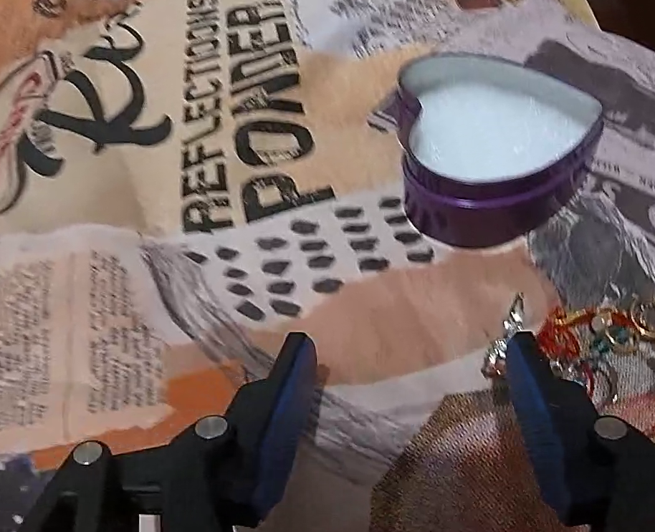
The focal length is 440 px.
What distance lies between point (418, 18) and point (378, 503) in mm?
310

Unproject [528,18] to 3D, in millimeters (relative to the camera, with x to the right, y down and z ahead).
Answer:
(150, -195, 278)

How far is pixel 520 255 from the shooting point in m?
0.167

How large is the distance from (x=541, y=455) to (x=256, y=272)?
5.01 inches

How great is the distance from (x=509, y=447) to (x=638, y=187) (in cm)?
14.2

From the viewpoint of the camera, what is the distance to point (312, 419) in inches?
4.91

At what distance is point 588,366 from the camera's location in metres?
0.137

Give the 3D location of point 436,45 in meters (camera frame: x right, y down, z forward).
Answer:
(0.068, -0.145, 0.258)

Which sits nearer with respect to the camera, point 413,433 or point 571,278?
point 413,433

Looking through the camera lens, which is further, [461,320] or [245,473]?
[461,320]

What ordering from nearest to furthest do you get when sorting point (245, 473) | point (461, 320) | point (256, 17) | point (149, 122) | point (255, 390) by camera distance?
point (245, 473)
point (255, 390)
point (461, 320)
point (149, 122)
point (256, 17)

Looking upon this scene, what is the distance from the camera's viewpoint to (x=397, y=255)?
175 millimetres

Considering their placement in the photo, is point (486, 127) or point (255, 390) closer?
point (255, 390)

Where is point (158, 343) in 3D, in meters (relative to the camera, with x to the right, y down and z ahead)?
(-0.059, 0.027, 0.144)

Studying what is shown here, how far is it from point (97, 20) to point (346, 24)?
0.291 meters

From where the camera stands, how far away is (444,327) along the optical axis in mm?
156

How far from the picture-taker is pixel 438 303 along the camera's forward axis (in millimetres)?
161

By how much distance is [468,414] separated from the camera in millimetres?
137

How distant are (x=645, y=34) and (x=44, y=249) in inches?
84.04

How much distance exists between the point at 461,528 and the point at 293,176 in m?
0.164

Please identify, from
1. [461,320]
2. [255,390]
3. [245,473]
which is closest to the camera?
[245,473]

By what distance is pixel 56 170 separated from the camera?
196 millimetres

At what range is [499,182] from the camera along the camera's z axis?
0.483ft
